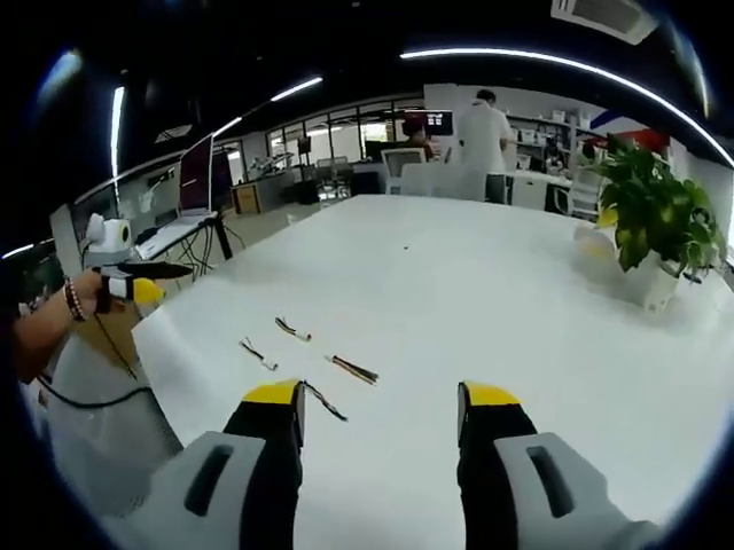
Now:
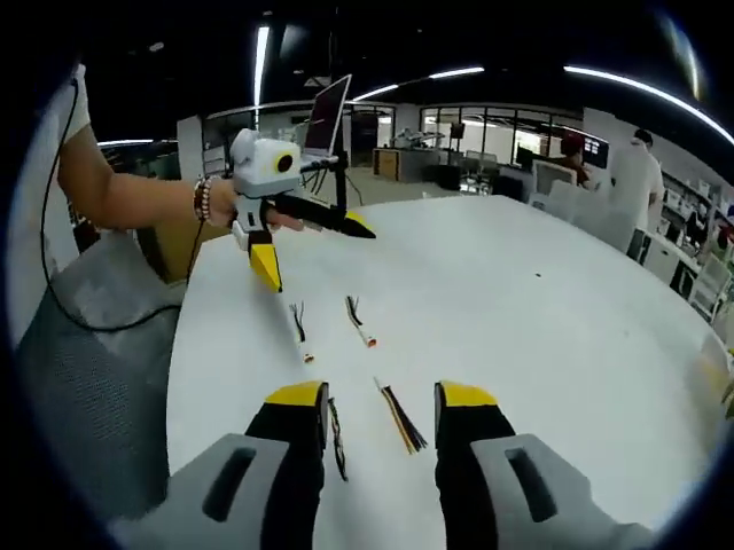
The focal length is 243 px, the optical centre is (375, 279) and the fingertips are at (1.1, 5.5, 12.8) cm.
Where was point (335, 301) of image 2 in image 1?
[269, 325]
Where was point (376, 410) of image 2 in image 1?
[337, 373]
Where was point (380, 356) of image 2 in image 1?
[320, 344]
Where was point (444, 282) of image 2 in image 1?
[338, 281]
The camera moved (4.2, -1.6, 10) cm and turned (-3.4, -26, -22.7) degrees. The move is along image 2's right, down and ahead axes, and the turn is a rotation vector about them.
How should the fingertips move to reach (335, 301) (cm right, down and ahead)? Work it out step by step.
Match in image 1: (269, 325)
Lens distortion: too large to triangulate
Depth by eye ≈ 31.9 cm
Right of the camera = (x − centre x) × depth ÷ focal length = (335 − 375) × 31.9 ÷ 243 = -5.3 cm
Down from the camera = (y − centre y) × depth ÷ focal length = (301 − 279) × 31.9 ÷ 243 = 2.9 cm
Offset = (right, down, depth) − fingertips = (-5.3, 2.9, 31.9) − (1.1, 5.5, 12.8) = (-6.4, -2.6, 19.1) cm
If I closed now, would that point be between the fingertips? no
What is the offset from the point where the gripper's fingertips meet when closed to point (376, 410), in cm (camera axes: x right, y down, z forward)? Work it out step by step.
Match in image 1: (337, 373)
Lens distortion: too large to triangulate
Depth by eye ≈ 19.0 cm
Right of the camera ≈ 0.1 cm
Down from the camera ≈ 11.5 cm
Offset = (right, down, depth) − fingertips = (0.1, 11.5, 19.0) − (1.1, 5.5, 12.8) = (-1.0, 6.0, 6.2) cm
If I closed now, would that point be between the fingertips? no
